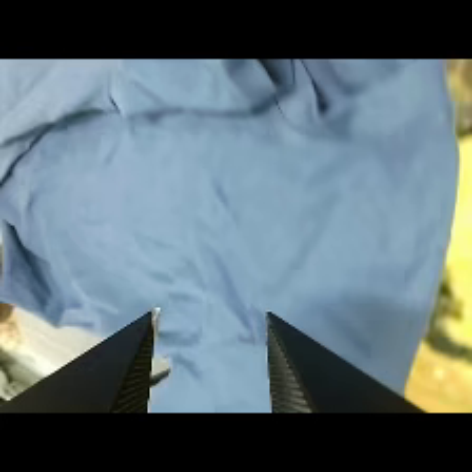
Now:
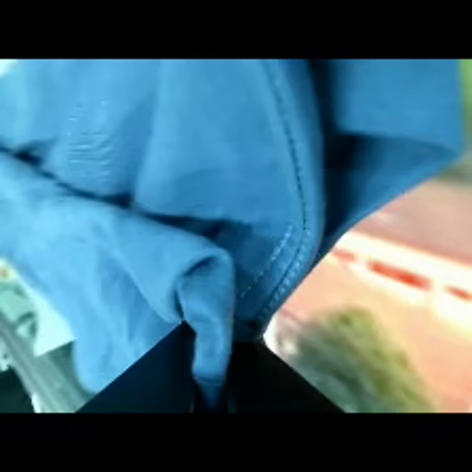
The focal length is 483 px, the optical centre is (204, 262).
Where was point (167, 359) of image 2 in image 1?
on the gripper
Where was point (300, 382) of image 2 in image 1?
on the gripper
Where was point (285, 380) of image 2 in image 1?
on the gripper
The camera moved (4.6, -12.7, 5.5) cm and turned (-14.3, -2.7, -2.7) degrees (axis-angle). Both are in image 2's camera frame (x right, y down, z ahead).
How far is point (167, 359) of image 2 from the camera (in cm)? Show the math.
In image 1: it moves with the camera, so can't triangulate
Depth by eye ≈ 15.2 cm
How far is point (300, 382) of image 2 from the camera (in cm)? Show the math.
In image 1: it moves with the camera, so can't triangulate
Depth by eye ≈ 13.9 cm
